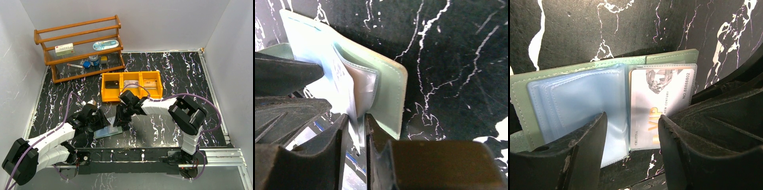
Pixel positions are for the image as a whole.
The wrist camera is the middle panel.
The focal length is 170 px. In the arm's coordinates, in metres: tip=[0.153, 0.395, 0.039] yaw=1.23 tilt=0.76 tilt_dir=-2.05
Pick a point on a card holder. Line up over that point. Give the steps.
Card holder: at (390, 94)
Where the gripper would land: (356, 116)
Error right in the picture ≈ 0.020 m
Error up in the picture ≈ 0.027 m
Picture right, in the arm's axes = (cos(yaw), sin(yaw)) = (cos(1.23), sin(1.23)) = (0.334, 0.942)
Picture up, in the arm's axes = (-sin(yaw), cos(yaw)) = (-0.942, 0.334)
Move = error right × picture right + error up × picture up = 0.020 × (0.334, 0.942) + 0.027 × (-0.942, 0.334) = (-0.019, 0.028) m
Goal = tip + move = (0.153, 0.395) + (-0.019, 0.028) = (0.134, 0.423) m
Length of the move = √((-0.019)² + 0.028²) = 0.034 m
Already lined up (within 0.02 m)? 0.034 ≥ 0.02, so no
